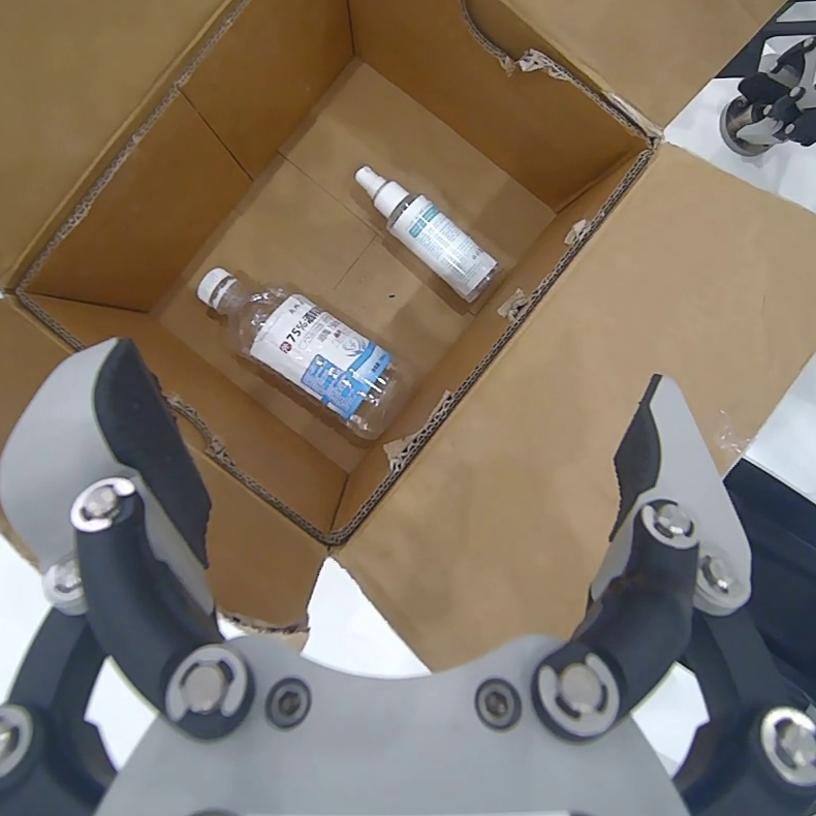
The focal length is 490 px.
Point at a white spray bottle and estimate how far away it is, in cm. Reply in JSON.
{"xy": [432, 234], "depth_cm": 39.0}
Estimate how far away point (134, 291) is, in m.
0.374
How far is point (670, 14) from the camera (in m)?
0.247
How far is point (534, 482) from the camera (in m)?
0.242
